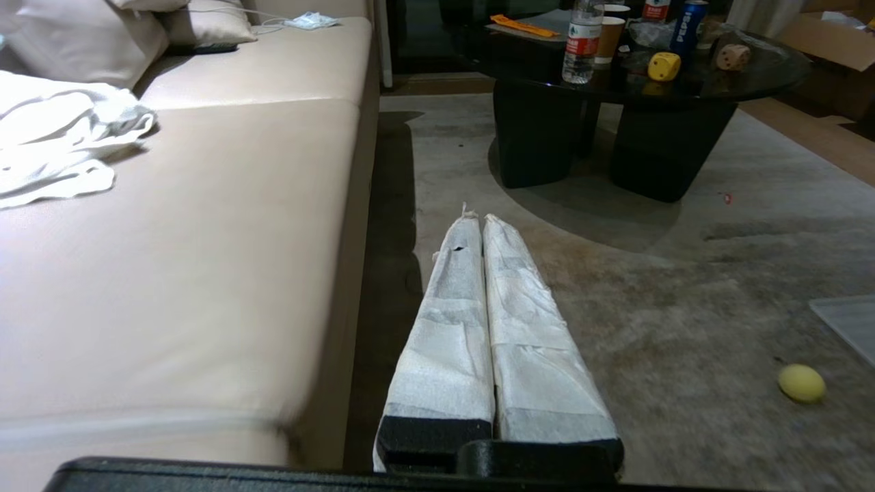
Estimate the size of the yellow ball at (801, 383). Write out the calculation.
Actual span ≈ 6.8 cm
Endpoints: (791, 398), (812, 368)
Span in pixels = √((812 - 791)² + (398 - 368)²) = 37 px
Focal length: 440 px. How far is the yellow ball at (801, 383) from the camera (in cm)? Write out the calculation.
Depth = focal length · actual span / span in pixels = 440 · 6.8 / 37 = 80.9 cm
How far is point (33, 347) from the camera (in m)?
0.409
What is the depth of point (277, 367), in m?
0.399
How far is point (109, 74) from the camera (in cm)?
91.0
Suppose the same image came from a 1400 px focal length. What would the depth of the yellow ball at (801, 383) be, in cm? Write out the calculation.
Depth = focal length · actual span / span in pixels = 1400 · 6.8 / 37 = 257.3 cm
